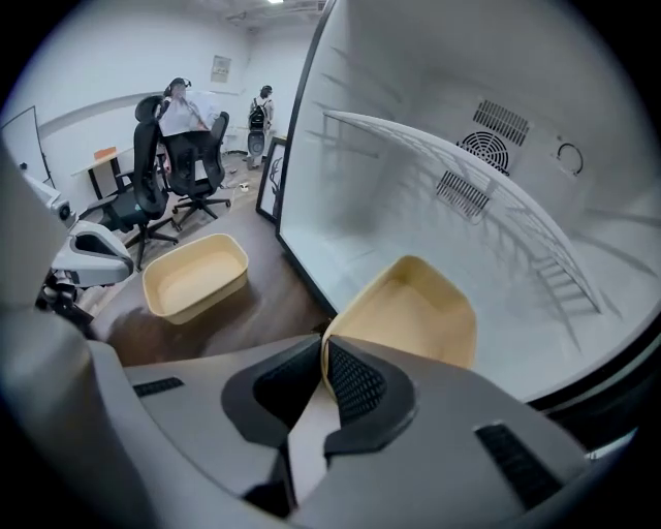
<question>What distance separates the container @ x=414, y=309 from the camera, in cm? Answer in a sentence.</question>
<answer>Seen from the camera, the container @ x=414, y=309 lies at a depth of 15.4 cm.</answer>
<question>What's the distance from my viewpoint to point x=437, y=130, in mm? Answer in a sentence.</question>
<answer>The estimated depth of point x=437, y=130 from the camera is 192 mm.</answer>
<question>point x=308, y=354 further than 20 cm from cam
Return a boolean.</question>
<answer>false</answer>
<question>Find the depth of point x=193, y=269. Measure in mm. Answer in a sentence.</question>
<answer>Point x=193, y=269 appears at a camera distance of 237 mm.</answer>
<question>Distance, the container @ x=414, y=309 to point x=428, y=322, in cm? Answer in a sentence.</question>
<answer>Going straight from the container @ x=414, y=309 to point x=428, y=322 covers 2.3 cm.</answer>
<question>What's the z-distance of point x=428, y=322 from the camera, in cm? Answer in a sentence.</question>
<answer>In camera coordinates, point x=428, y=322 has a depth of 15.0 cm.</answer>
